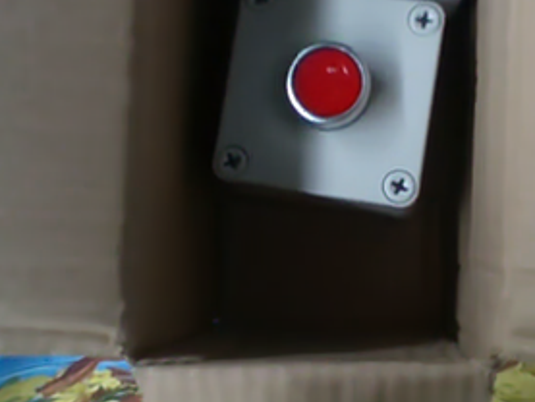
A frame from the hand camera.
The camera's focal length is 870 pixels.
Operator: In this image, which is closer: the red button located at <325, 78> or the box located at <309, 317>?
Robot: the red button
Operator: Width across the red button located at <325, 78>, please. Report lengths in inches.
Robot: 1.0 in
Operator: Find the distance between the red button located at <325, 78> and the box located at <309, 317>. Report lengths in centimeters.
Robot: 12.5 cm
